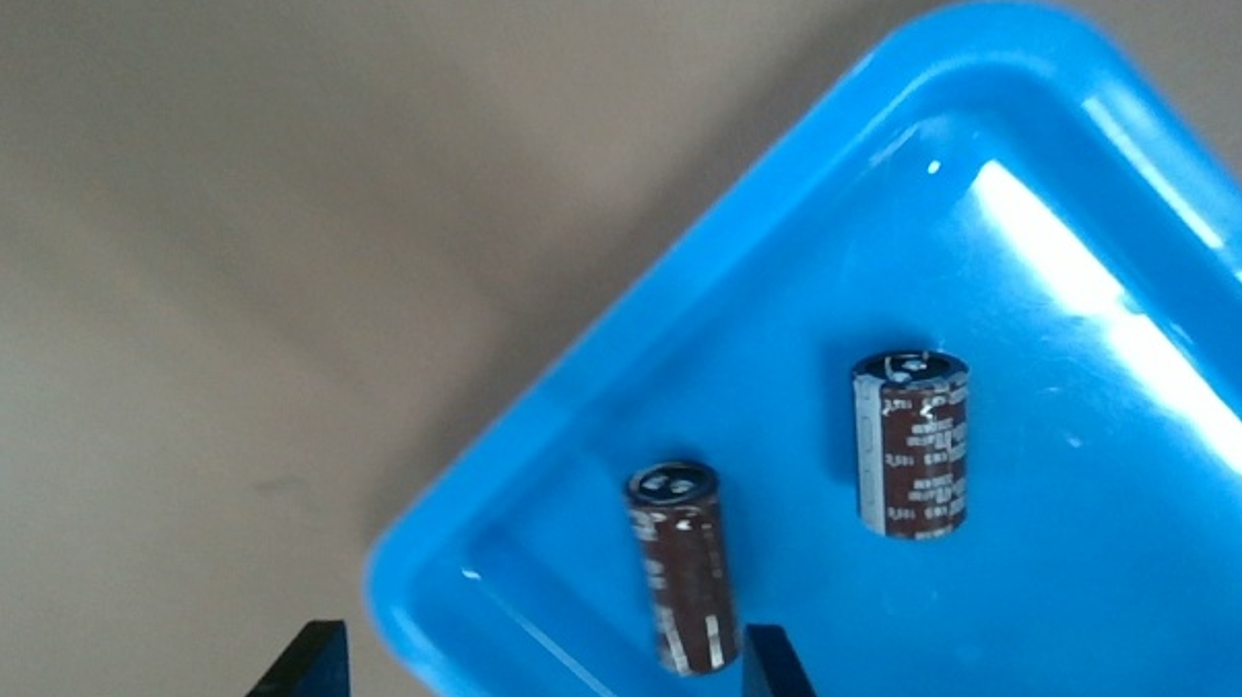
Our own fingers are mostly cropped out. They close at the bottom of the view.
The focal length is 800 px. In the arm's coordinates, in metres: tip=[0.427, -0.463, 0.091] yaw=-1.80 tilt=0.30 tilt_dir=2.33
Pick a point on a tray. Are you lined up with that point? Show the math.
Tray: pixel (1082, 553)
Going straight down, the gripper lands at: (615, 465)
Error right in the picture: about 0.144 m
Error up in the picture: about -0.020 m
Picture right, in the arm's axes = (cos(yaw), sin(yaw)) = (cos(-1.80), sin(-1.80)) = (-0.227, -0.974)
Picture up, in the arm's axes = (-sin(yaw), cos(yaw)) = (0.974, -0.227)
Move = error right * picture right + error up * picture up = 0.144 * (-0.227, -0.974) + (-0.020) * (0.974, -0.227) = (-0.052, -0.136) m
Target = tip + move = (0.427, -0.463) + (-0.052, -0.136) = (0.375, -0.599) m
Distance to move = sqrt((-0.052)^2 + (-0.136)^2) = 0.146 m
Lined up (within 0.02 m)? 0.146 >= 0.02, so no
